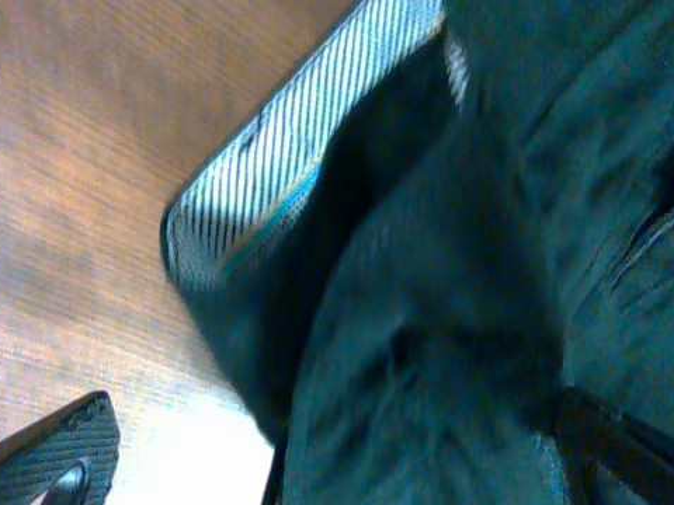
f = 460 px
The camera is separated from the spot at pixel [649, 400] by 203 millimetres.
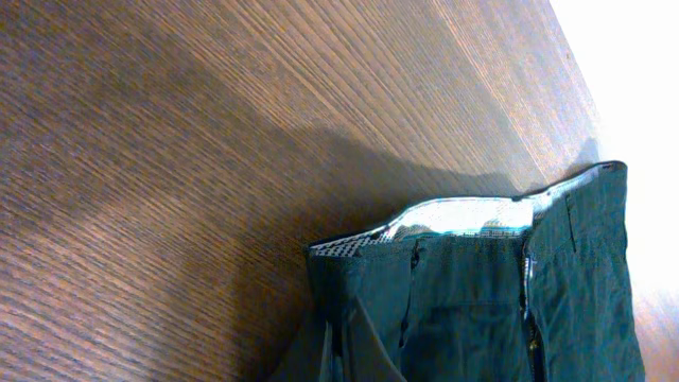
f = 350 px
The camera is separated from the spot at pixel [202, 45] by 126 millimetres.
